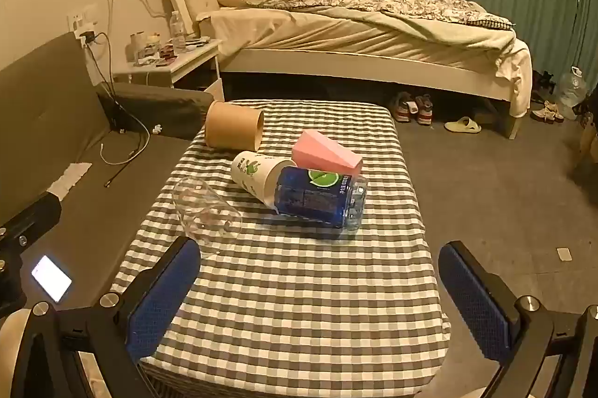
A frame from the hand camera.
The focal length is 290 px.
Query: To bring the camera into contact with one of the blue bottle located at (x=332, y=199) or the cluttered white nightstand located at (x=205, y=77), which needs more travel?
Result: the cluttered white nightstand
Query: To keep a tool well away from the blue bottle located at (x=332, y=199), on which side of the brown paper cup located at (x=231, y=127) should it wait, right or left in the image?
Result: left
Query: In a photo editor, should I drag the cluttered white nightstand located at (x=205, y=77) right or left to bring it horizontally closer to the blue bottle located at (x=332, y=199)?
Result: right
Query: First claim: the blue bottle located at (x=332, y=199) is not nearer the camera than the cluttered white nightstand located at (x=205, y=77). Second claim: the cluttered white nightstand located at (x=205, y=77) is not nearer the camera than the blue bottle located at (x=332, y=199). Which is accurate, the first claim or the second claim?
Result: the second claim
